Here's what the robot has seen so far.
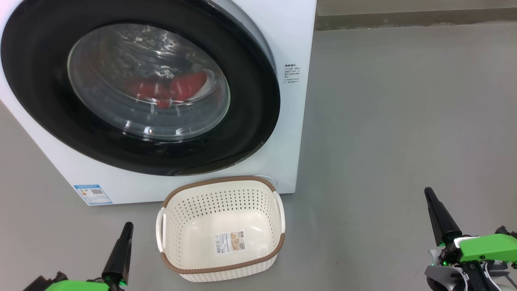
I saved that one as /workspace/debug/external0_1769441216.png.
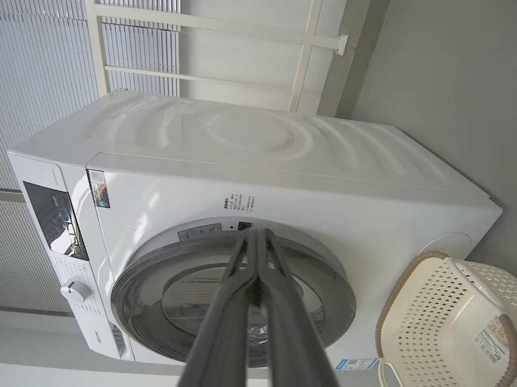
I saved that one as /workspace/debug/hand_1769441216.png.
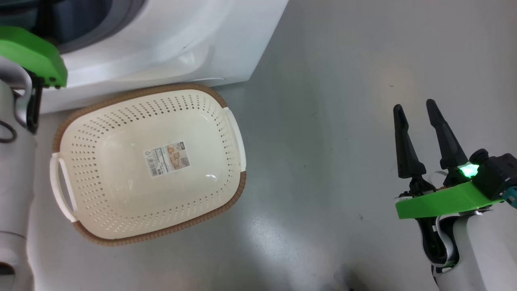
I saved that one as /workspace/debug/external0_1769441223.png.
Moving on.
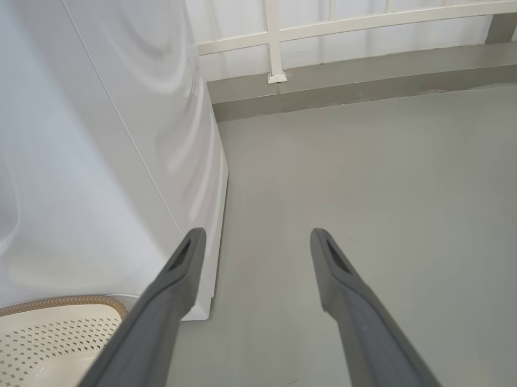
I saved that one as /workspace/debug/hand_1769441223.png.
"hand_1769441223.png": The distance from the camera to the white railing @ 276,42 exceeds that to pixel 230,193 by 0.207 m.
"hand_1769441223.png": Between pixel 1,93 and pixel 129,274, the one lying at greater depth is pixel 129,274.
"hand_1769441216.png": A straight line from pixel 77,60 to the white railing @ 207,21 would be 0.550 m long.
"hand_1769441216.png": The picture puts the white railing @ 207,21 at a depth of 0.954 m.
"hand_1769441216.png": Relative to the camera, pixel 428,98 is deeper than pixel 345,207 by 0.235 m.
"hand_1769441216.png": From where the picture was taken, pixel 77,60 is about 1.013 m away.
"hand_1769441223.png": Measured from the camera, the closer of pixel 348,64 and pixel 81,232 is pixel 81,232.
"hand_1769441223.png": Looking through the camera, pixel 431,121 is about 0.743 m away.
